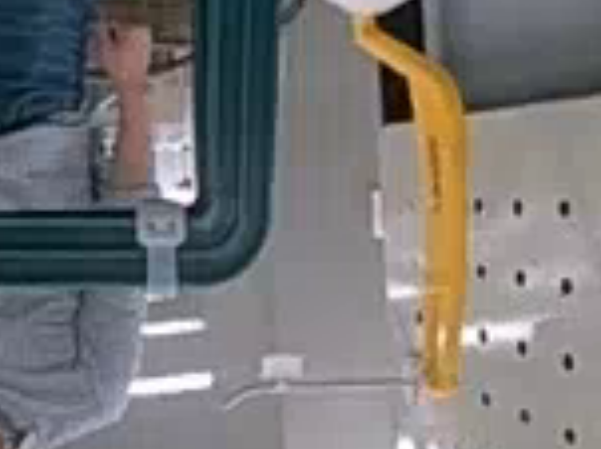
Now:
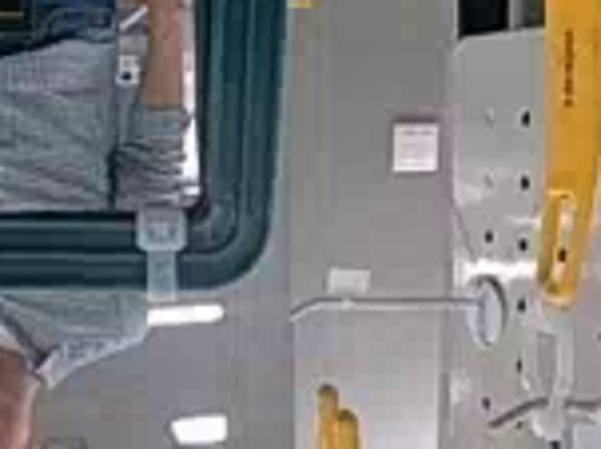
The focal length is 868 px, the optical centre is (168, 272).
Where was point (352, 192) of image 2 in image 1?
[332, 258]
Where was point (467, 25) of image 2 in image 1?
[389, 114]
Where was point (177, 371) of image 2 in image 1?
[169, 440]
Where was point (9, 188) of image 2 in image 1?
out of view
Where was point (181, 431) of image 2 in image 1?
out of view
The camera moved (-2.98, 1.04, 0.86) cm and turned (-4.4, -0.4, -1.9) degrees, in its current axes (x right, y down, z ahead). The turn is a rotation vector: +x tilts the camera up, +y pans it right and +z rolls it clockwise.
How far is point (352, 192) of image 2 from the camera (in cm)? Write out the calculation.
In image 1: (332, 258)
Lens distortion: small
Without the rotation = (332, 258) rotated by (4.4, 0.4, 1.9) degrees = (340, 197)
Disparity in x = 340 - 352 = -12 px
Pixels from centre = 340 - 168 = 172 px
Depth = (focal length · move right - pixels from centre · move ahead) / disparity = (868 · (-2.98) - 172 · 0.86) / (-12) = (-2586.64 - 147.92) / (-12) = -2734.56 / (-12) = 227.9 cm
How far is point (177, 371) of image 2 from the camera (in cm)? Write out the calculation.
In image 1: (169, 440)
Lens distortion: small
Without the rotation = (169, 440) rotated by (4.4, 0.4, 1.9) degrees = (171, 372)
Disparity in x = 171 - 177 = -6 px, too small to triangulate
Depth ≈ 345.4 cm
